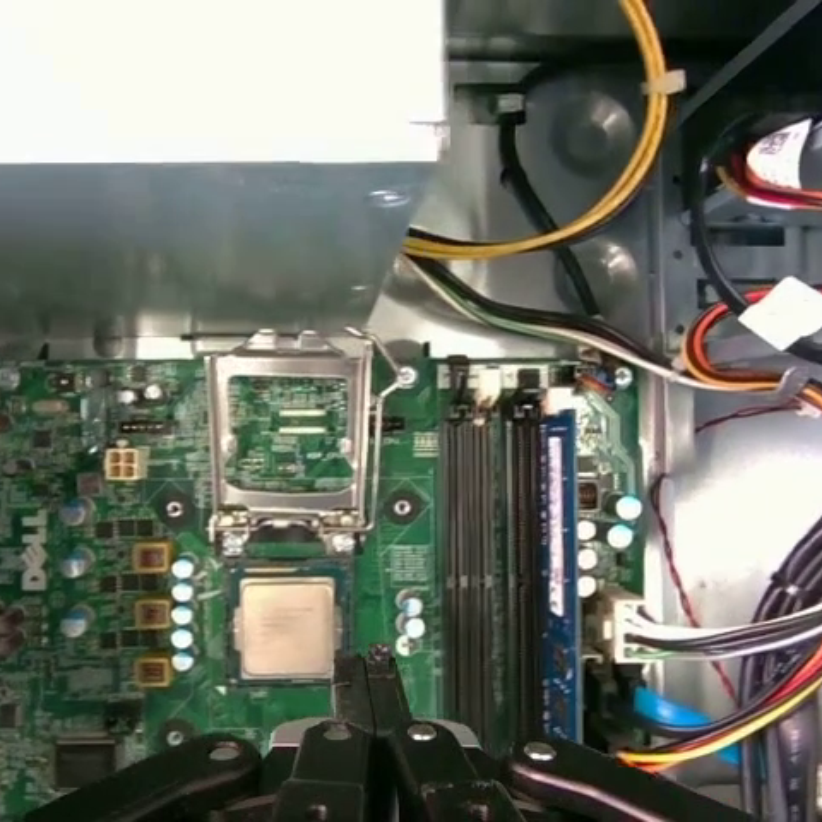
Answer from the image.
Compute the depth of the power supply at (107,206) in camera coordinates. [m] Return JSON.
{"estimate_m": 0.103}
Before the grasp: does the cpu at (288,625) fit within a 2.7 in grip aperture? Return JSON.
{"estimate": true}
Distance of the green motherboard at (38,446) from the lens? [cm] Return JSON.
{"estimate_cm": 22.4}
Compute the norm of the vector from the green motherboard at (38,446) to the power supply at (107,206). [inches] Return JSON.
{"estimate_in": 5.6}
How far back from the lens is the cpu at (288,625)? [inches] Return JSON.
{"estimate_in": 8.6}
